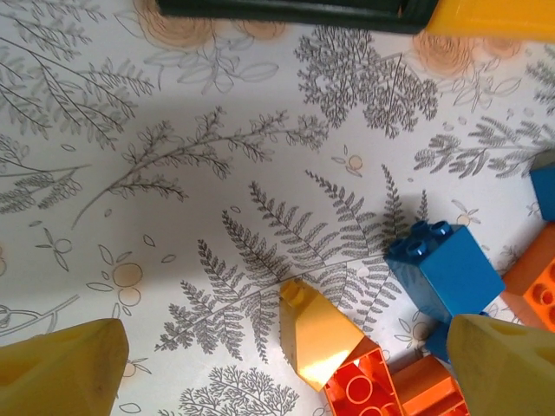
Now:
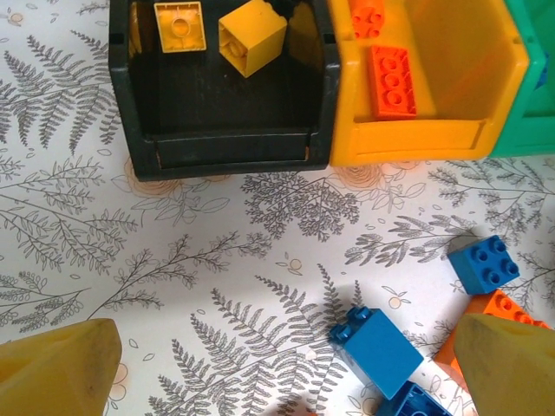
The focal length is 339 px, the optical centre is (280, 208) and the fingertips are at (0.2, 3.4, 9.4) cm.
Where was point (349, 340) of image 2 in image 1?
[427, 257]
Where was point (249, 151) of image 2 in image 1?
out of view
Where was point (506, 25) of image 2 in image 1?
out of view
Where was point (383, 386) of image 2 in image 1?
[454, 311]
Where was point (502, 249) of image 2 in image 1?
out of view
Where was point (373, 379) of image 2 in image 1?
[445, 303]
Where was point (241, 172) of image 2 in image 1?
[304, 23]
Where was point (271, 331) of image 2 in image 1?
[320, 240]
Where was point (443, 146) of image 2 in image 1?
out of view
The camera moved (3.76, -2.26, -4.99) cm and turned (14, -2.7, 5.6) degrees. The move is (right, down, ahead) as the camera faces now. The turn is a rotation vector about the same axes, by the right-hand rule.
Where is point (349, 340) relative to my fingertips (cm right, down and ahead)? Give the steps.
In image 1: (427, 257)
Lens distortion: small
Without the rotation = (427, 257) rotated by (-14, 2.7, -5.6) degrees = (465, 331)
Parallax in x = 465 - 349 = 116 px
Pixels from centre = 465 - 280 = 185 px
Depth = (focal length * move right - pixels from centre * move ahead) / parallax = (339 * 3.76 - 185 * (-4.99)) / 116 = (1274.64 - (-923.15)) / 116 = 2197.79 / 116 = 18.9 cm
Right of the camera = (x - centre x) * depth / focal length = (349 - 280) * 18.9 / 339 = 3.8 cm
Down from the camera = (y - centre y) * depth / focal length = (340 - 208) * 18.9 / 339 = 7.4 cm
Offset = (right, down, depth) - fingertips = (3.8, 7.4, 18.9) - (0.2, 3.4, 9.4) = (3.6, 4.0, 9.5) cm
Between the fingers? no
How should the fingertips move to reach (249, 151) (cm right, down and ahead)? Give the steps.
In image 1: out of view, so can't triangulate
Depth ≈ 20.6 cm
Right of the camera = (x - centre x) * depth / focal length = (249 - 280) * 20.6 / 339 = -1.9 cm
Down from the camera = (y - centre y) * depth / focal length = (151 - 208) * 20.6 / 339 = -3.5 cm
Offset = (right, down, depth) - fingertips = (-1.9, -3.5, 20.6) - (0.2, 3.4, 9.4) = (-2.1, -6.9, 11.2) cm
Between the fingers? no
